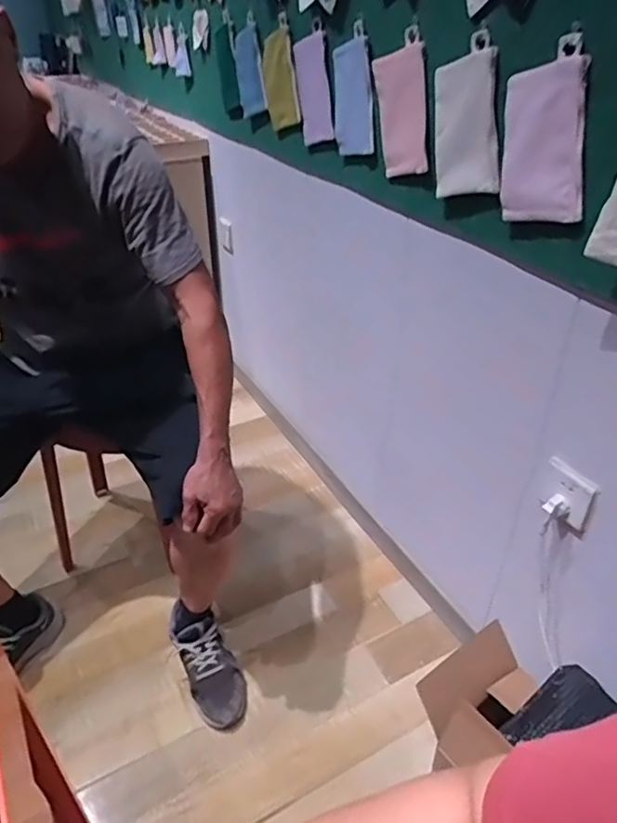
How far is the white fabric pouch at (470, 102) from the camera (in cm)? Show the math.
Edge pixels: (476, 31), (479, 194)
Actual size ≈ 24.2 cm
Size in the image = sqrt((479 - 476)^2 + (194 - 31)^2) = 163 px
Focal length ≈ 590 px
Distance from the camera = focal length * actual size / size in the image = 590 * 24.2 / 163 = 87.6 cm
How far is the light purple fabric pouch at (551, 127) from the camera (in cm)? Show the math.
Edge pixels: (565, 34), (556, 223)
Actual size ≈ 24.8 cm
Size in the image = sqrt((565 - 556)^2 + (223 - 34)^2) = 189 px
Distance from the camera = focal length * actual size / size in the image = 590 * 24.8 / 189 = 77.4 cm
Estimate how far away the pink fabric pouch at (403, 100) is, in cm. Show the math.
Edge pixels: (407, 27), (418, 175)
Actual size ≈ 24.9 cm
Size in the image = sqrt((418 - 407)^2 + (175 - 27)^2) = 148 px
Distance from the camera = focal length * actual size / size in the image = 590 * 24.9 / 148 = 99.3 cm
